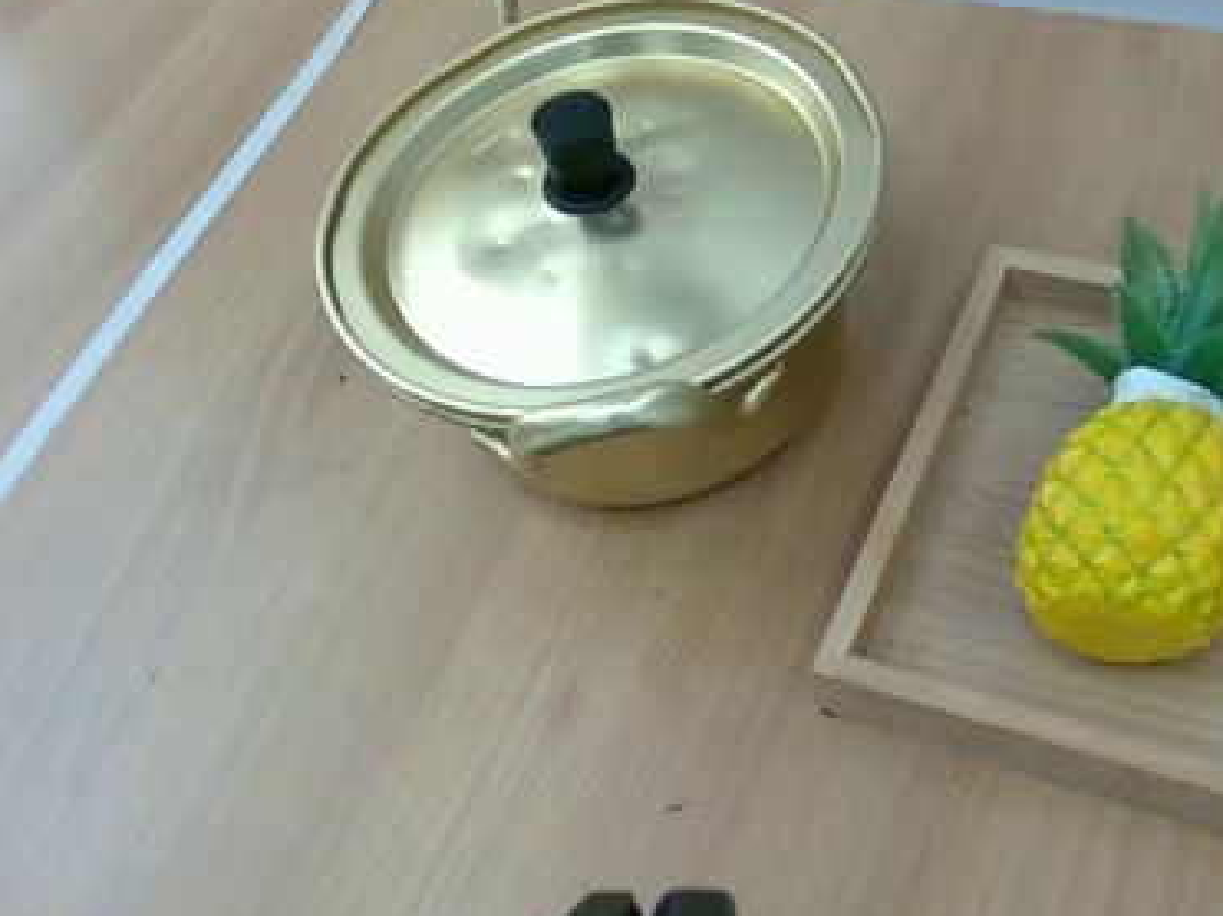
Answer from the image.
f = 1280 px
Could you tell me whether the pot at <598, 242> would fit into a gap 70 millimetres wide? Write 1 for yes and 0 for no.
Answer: 0
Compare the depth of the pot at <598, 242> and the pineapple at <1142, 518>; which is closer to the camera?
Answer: the pineapple
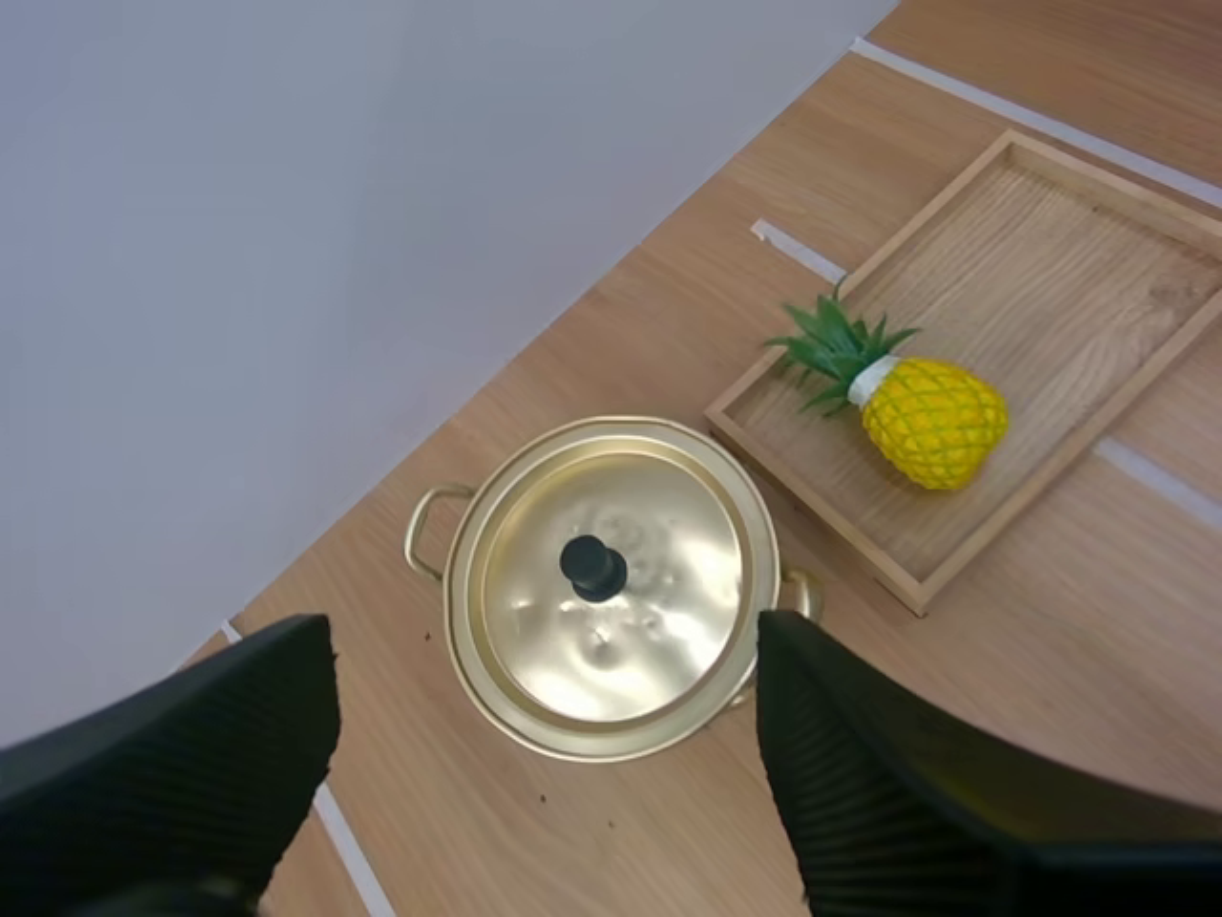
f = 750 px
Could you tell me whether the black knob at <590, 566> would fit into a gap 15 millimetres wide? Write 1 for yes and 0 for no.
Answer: 0
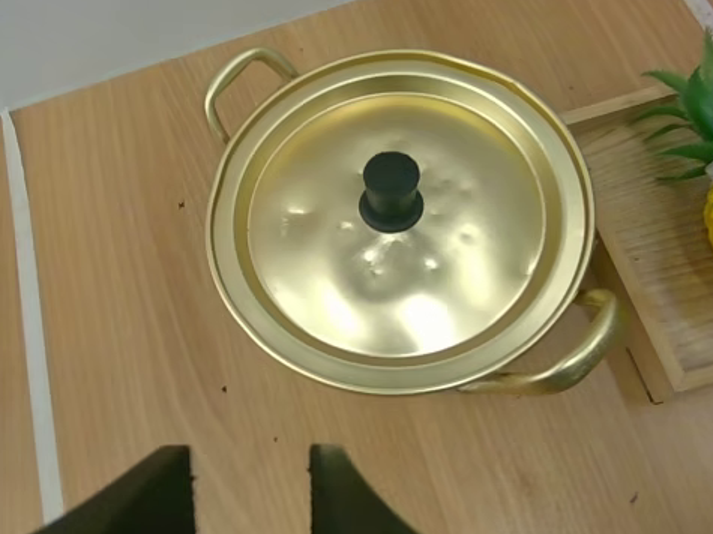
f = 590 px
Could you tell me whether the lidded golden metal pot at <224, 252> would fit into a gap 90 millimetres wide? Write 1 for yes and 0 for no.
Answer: 0
